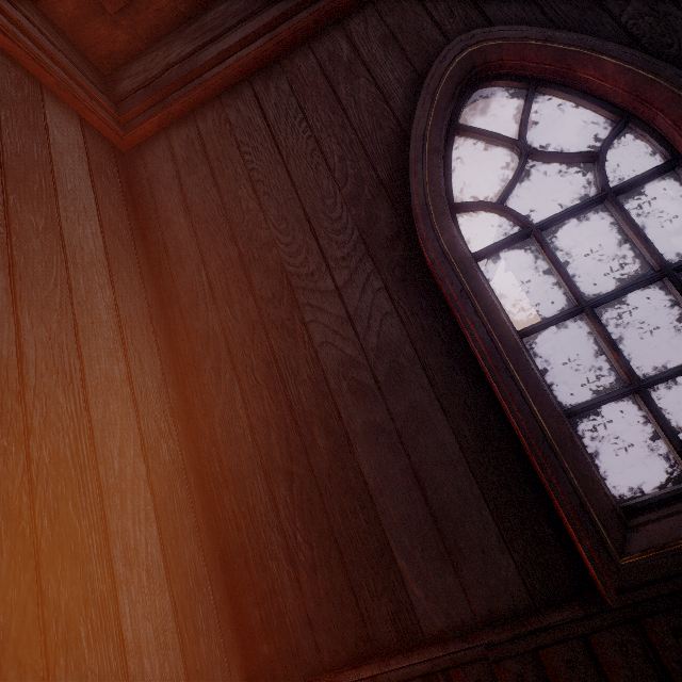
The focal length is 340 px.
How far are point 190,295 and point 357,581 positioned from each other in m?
1.51

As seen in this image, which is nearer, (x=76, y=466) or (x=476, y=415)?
(x=76, y=466)

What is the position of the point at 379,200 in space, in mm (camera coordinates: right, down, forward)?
(184, -665, 1617)

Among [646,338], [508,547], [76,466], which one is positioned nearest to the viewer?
[76,466]

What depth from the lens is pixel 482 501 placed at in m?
1.25

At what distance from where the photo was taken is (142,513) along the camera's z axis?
1.21m

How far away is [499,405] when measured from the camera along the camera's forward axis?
1299 mm

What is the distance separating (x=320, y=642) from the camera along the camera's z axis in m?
1.29

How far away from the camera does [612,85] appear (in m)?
1.40

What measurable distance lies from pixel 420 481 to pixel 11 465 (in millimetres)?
1271

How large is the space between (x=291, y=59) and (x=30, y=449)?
225 centimetres

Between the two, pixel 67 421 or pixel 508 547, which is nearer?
pixel 67 421

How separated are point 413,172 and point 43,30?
2137 mm

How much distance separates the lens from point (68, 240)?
143cm

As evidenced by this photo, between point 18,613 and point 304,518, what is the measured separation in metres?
0.85

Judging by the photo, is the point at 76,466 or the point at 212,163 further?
the point at 212,163

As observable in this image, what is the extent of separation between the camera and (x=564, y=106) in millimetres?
1593

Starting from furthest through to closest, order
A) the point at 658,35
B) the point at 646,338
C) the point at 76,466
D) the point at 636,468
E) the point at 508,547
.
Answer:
the point at 636,468
the point at 646,338
the point at 658,35
the point at 508,547
the point at 76,466

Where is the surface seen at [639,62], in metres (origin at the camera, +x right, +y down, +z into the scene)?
(1.19, -1.11, 1.35)

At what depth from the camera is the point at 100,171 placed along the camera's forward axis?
1.84 m

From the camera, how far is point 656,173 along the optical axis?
1334 millimetres

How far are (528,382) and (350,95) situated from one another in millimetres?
1670

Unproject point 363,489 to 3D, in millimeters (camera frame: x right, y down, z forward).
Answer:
(91, 593, 1360)
